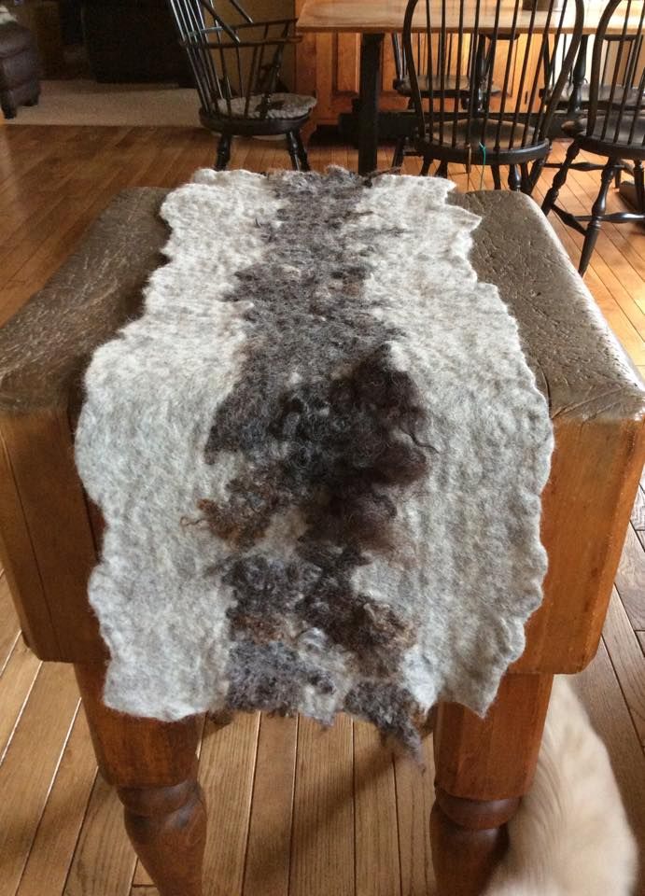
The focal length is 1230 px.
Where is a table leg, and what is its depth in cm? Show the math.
Pixel: (370, 103)
Opposite edges: (366, 174), (371, 35)
Apparent span = √((371 − 366)² + (174 − 35)²) = 139 px
Real span ≈ 51.8 cm
Depth = focal length × real span / apparent span = 1230 × 51.8 / 139 = 458.4 cm
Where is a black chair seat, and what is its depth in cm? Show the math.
Pixel: (484, 141)
Opposite edges: (425, 140), (547, 146)
Apparent span = √((547 − 425)² + (146 − 140)²) = 122 px
Real span ≈ 42.2 cm
Depth = focal length × real span / apparent span = 1230 × 42.2 / 122 = 425.5 cm
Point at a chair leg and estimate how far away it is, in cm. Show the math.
Pixel: (596, 215)
Opposite edges: (581, 273), (612, 159)
Apparent span = √((612 − 581)² + (273 − 159)²) = 118 px
Real span ≈ 42.4 cm
Depth = focal length × real span / apparent span = 1230 × 42.4 / 118 = 442.0 cm
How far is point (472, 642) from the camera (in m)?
2.215
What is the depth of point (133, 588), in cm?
220.3
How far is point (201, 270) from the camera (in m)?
2.345
